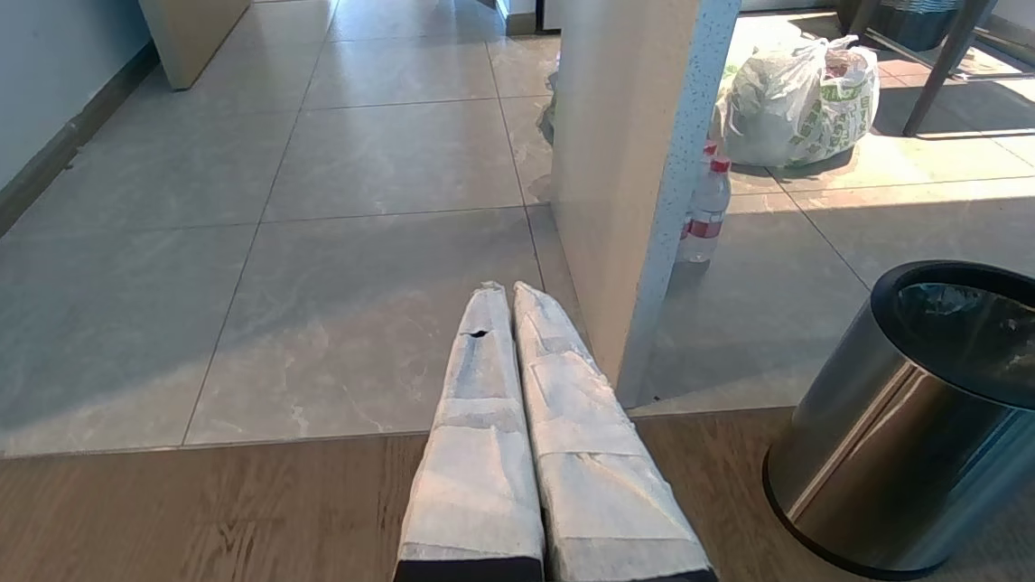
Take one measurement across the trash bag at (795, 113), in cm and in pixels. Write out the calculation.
Actual size ≈ 26.4 cm
Opposite edges: (789, 47), (800, 164)
Apparent size = √((800 - 789)² + (164 - 47)²) = 118 px
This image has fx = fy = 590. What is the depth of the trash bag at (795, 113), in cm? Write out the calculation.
Depth = focal length · actual size / apparent size = 590 · 26.4 / 118 = 132.0 cm
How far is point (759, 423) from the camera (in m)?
0.903
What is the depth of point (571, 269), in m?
1.167
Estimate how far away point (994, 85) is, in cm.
170.2
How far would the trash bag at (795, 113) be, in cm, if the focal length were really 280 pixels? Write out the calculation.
Depth = focal length · actual size / apparent size = 280 · 26.4 / 118 = 62.6 cm
